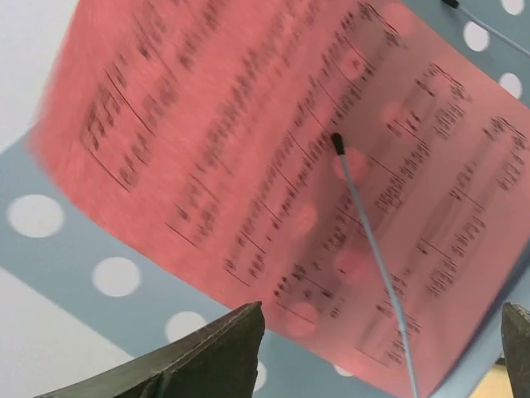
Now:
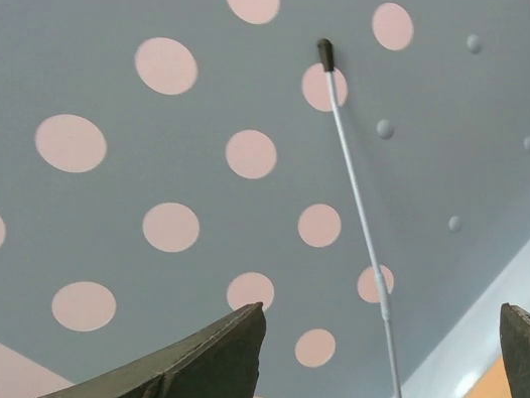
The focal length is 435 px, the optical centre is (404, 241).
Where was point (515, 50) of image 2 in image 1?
[487, 125]
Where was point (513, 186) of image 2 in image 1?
[497, 227]
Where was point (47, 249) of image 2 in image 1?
[161, 289]
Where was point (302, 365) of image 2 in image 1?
[339, 375]
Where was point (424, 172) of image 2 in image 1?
[425, 220]
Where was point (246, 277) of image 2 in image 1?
[295, 305]
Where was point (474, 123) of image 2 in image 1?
[460, 181]
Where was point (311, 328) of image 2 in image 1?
[345, 345]
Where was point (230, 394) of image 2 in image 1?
on the gripper
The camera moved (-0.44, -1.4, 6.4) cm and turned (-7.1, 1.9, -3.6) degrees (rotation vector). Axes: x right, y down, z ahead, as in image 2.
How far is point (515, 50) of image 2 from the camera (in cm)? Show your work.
Match in image 1: (487, 125)
Lens distortion: small
Without the rotation = (487, 125) rotated by (7.1, -1.9, 3.6) degrees = (484, 71)
Shift in x = 484 - 515 = -31 px
Pixels from centre = 484 - 404 = 80 px
Depth = (focal length * move right - pixels from centre * move ahead) / shift = (435 * (-0.44) - 80 * 6.4) / (-31) = (-191.4 - 512) / (-31) = -703.4 / (-31) = 22.7 cm
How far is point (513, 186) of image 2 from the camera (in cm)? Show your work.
Match in image 1: (497, 227)
Lens distortion: small
Without the rotation = (497, 227) rotated by (7.1, -1.9, 3.6) degrees = (485, 178)
Shift in x = 485 - 513 = -28 px
Pixels from centre = 485 - 404 = 81 px
Depth = (focal length * move right - pixels from centre * move ahead) / shift = (435 * (-0.44) - 81 * 6.4) / (-28) = (-191.4 - 518.4) / (-28) = -709.8 / (-28) = 25.3 cm
